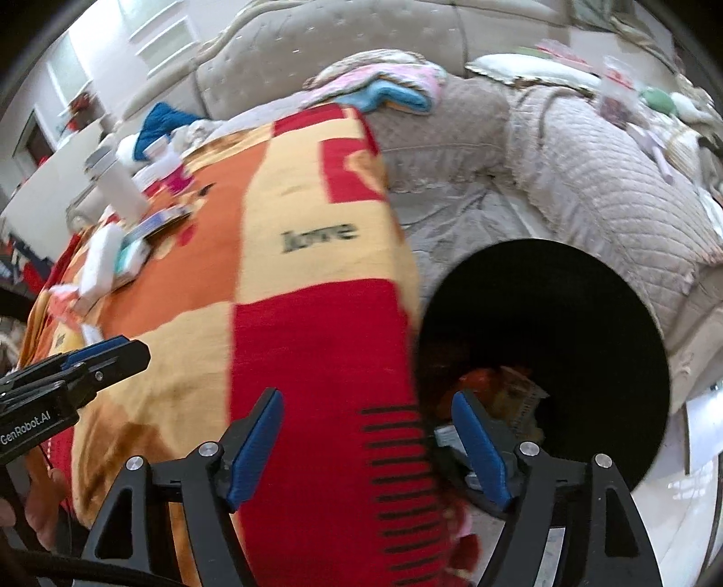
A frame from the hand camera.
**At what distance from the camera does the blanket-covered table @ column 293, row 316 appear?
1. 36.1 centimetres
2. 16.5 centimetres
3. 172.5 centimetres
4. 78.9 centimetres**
2

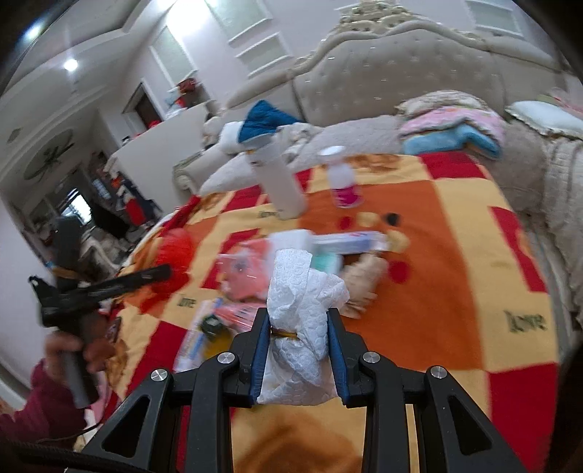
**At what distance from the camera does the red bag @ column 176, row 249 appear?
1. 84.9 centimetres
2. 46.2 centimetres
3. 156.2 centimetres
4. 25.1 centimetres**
4

